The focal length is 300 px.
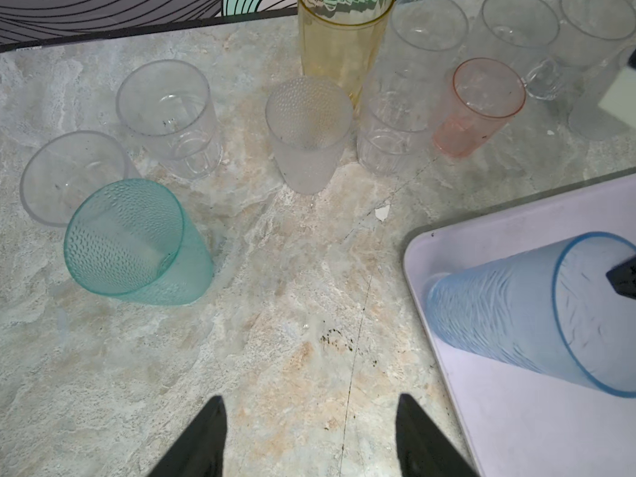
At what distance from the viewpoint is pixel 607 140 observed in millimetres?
392

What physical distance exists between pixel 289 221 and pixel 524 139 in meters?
0.31

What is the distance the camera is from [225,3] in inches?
17.62

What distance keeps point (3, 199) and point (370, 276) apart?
0.41m

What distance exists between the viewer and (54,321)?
29.3cm

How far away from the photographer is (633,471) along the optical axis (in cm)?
27.4

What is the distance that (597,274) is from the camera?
0.653ft

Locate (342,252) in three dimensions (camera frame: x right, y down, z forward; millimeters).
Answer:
(26, 14, 328)

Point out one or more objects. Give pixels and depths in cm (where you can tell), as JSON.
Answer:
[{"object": "amber glass", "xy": [344, 25]}, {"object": "table", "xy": [258, 330], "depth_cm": 29.9}, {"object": "teal glass", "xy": [132, 240]}]

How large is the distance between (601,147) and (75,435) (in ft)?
2.09

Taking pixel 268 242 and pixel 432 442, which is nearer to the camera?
pixel 432 442

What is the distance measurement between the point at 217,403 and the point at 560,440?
0.33 m

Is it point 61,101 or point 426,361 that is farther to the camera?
point 61,101

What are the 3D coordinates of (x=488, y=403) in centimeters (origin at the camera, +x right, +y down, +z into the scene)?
(15.6, 14.1, 28.6)

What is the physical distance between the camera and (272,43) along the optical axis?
1.382 feet

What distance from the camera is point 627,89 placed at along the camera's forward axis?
0.472ft

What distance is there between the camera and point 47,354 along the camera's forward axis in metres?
0.28

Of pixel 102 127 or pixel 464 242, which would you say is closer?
pixel 464 242
